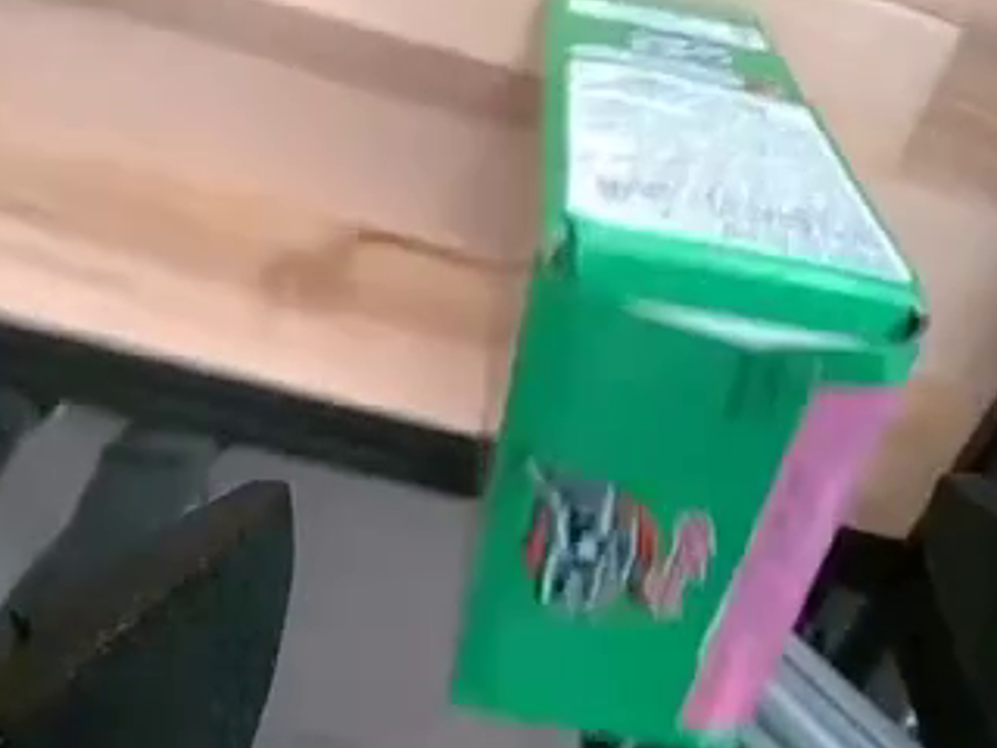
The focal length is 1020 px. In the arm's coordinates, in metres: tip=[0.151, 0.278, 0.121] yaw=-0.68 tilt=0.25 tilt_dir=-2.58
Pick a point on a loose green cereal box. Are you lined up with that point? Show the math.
Loose green cereal box: at (711, 378)
Spot straight below the gripper: (625, 484)
Error right in the picture ≈ 0.008 m
Error up in the picture ≈ 0.014 m
Picture right, in the arm's axes = (cos(yaw), sin(yaw)) = (cos(-0.68), sin(-0.68)) = (0.778, -0.629)
Picture up, in the arm's axes = (-sin(yaw), cos(yaw)) = (0.629, 0.778)
Move = error right × picture right + error up × picture up = 0.008 × (0.778, -0.629) + 0.014 × (0.629, 0.778) = (0.015, 0.006) m
New position = tip + move = (0.151, 0.278) + (0.015, 0.006) = (0.166, 0.284) m
Distance to move = √(0.015² + 0.006²) = 0.016 m
Lined up (within 0.02 m)? 0.016 < 0.02, so yes
